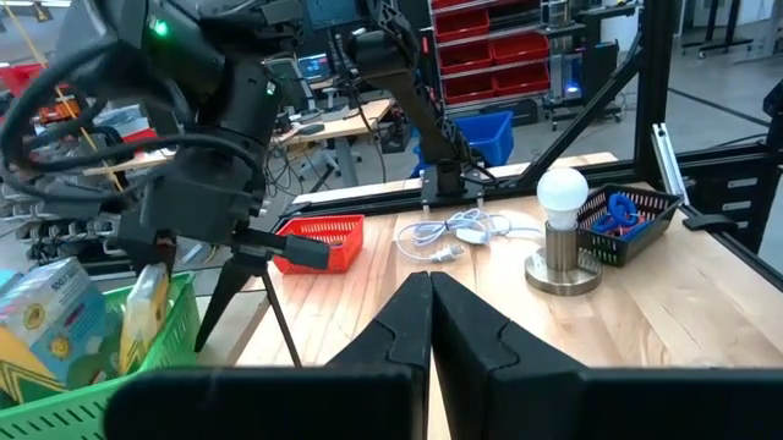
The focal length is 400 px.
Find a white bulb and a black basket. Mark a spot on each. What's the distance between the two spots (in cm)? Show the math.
White bulb: pixel (564, 190), depth ≈ 47.2 cm
Black basket: pixel (616, 251), depth ≈ 52.0 cm
Offset in the image plane ≈ 11.7 cm
Depth offset = 52.0 − 47.2 = 4.8 cm
Total distance = √(offset in the image plane² + depth offset²) = √(11.7² + 4.8²) = 12.6 cm
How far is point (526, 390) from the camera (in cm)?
4.6
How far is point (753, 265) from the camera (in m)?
0.486
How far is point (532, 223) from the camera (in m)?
0.681
